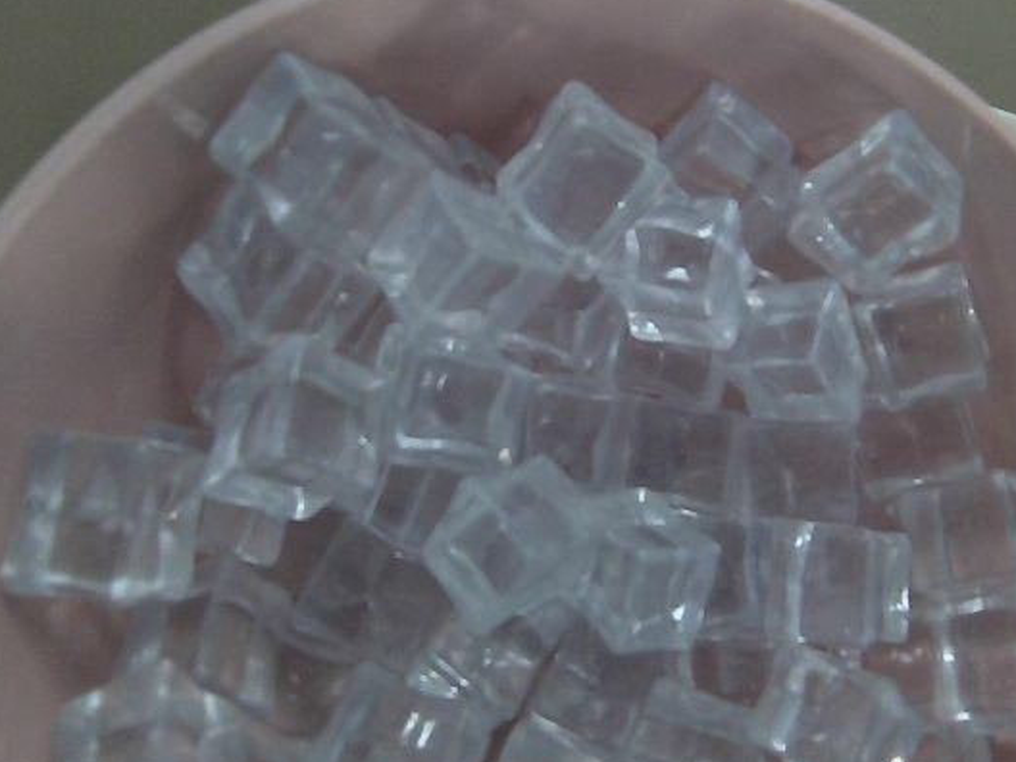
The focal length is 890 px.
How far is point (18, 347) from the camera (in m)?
0.130
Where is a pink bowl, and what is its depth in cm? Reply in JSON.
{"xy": [79, 331], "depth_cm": 13.9}
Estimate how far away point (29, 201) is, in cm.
11.8
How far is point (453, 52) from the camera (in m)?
0.156
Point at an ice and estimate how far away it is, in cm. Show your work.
Pixel: (878, 210)
Opposite edges: (811, 258), (945, 159)
Size in the image = √((945 - 811)² + (258 - 159)²) = 167 px
Real size ≈ 3.0 cm
Distance from the camera = focal length · real size / size in the image = 890 · 3.0 / 167 = 16.0 cm
